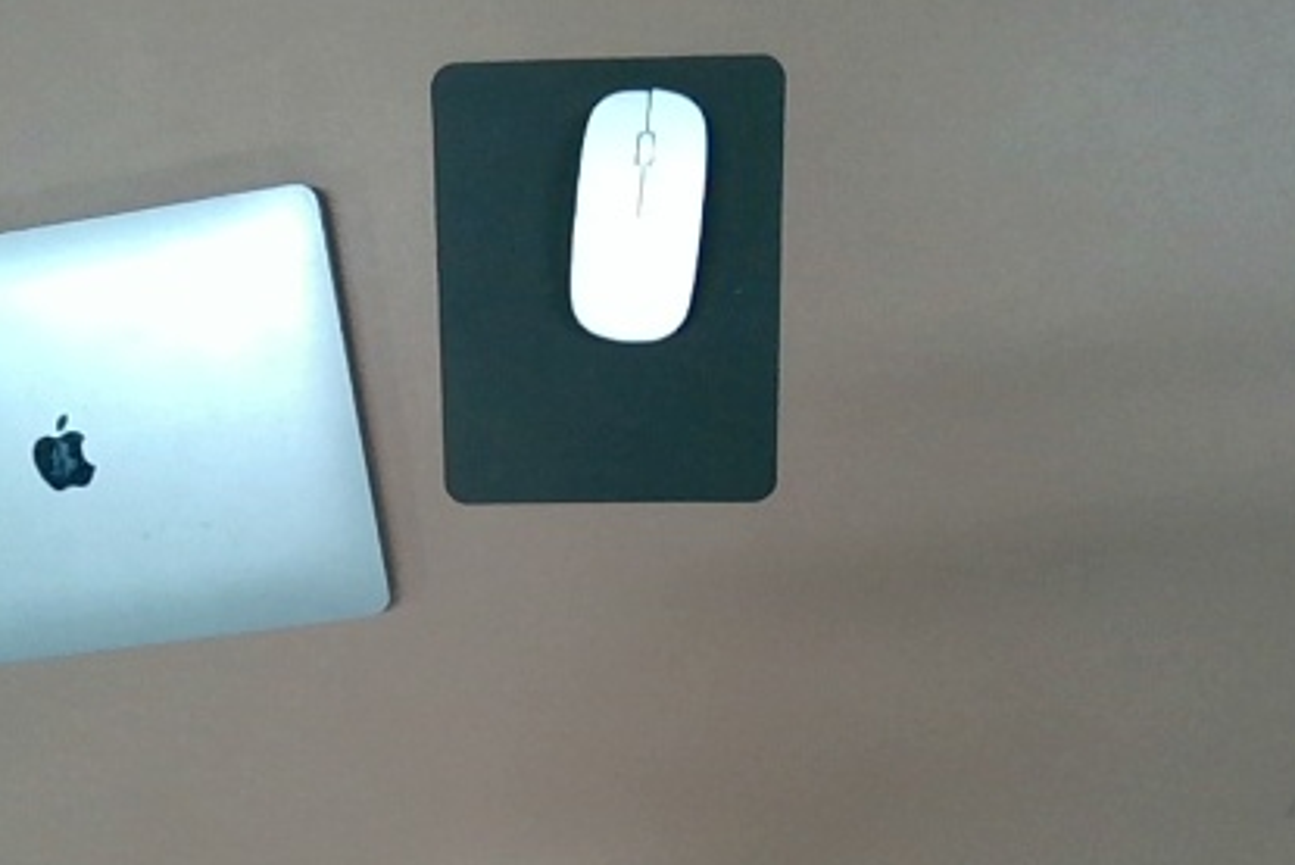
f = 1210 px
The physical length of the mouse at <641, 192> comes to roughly 114 millimetres.
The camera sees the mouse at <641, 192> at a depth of 552 millimetres.
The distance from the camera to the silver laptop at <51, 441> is 601 millimetres.
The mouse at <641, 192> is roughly 57 millimetres across.
